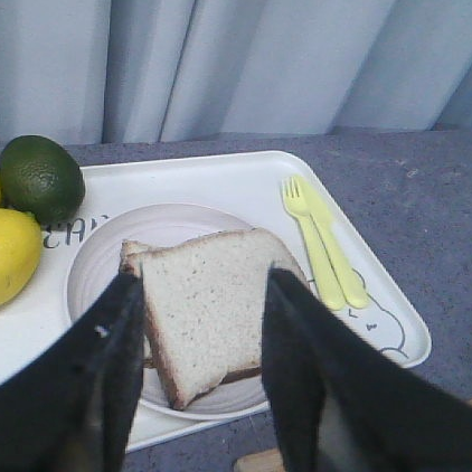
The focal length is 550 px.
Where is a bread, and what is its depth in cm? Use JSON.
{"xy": [205, 282], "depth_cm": 40.6}
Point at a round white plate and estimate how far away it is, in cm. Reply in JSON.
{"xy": [164, 225], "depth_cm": 51.7}
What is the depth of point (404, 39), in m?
0.634
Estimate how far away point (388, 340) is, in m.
0.475
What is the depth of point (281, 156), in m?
0.623
